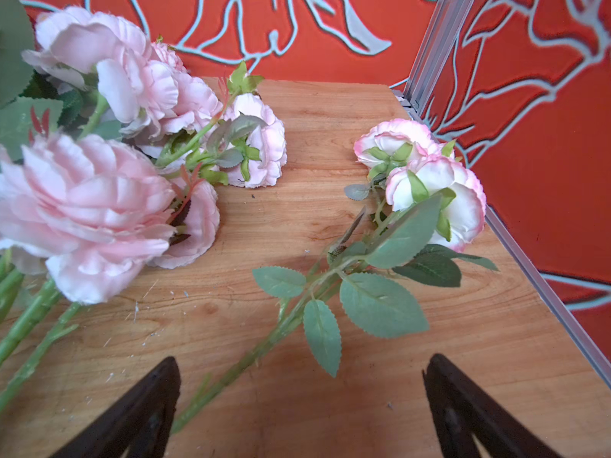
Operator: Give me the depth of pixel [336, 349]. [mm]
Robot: 127 mm.
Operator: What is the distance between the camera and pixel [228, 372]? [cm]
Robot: 16 cm.
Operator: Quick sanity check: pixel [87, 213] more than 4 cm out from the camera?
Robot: Yes.
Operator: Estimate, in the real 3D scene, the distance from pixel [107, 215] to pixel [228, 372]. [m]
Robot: 0.11 m.
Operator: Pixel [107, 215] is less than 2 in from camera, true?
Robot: No.
